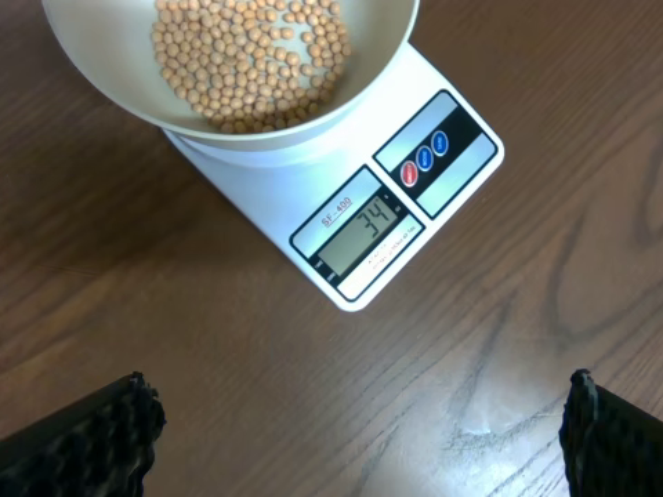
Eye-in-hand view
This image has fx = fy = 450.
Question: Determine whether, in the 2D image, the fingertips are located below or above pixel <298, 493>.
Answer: above

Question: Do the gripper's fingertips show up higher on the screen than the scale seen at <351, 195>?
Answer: no

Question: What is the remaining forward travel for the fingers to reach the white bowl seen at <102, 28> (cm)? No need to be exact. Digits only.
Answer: 17

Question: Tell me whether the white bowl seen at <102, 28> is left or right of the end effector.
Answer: left

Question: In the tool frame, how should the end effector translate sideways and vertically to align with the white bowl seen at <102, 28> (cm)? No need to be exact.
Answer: left: 13, up: 7

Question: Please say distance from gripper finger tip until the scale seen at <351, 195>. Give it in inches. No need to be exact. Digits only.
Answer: 8

